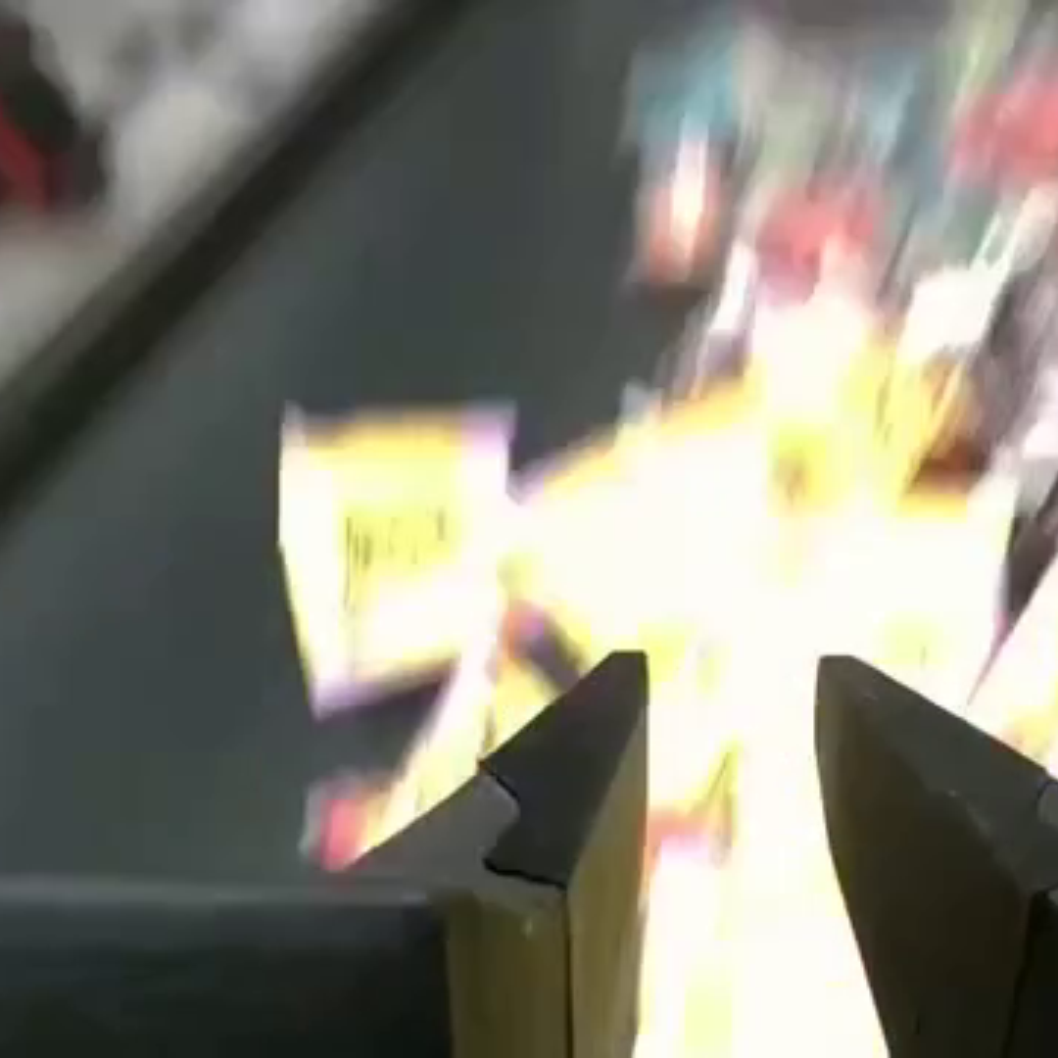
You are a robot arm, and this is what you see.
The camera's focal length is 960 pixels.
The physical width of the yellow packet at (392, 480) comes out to 62 mm.
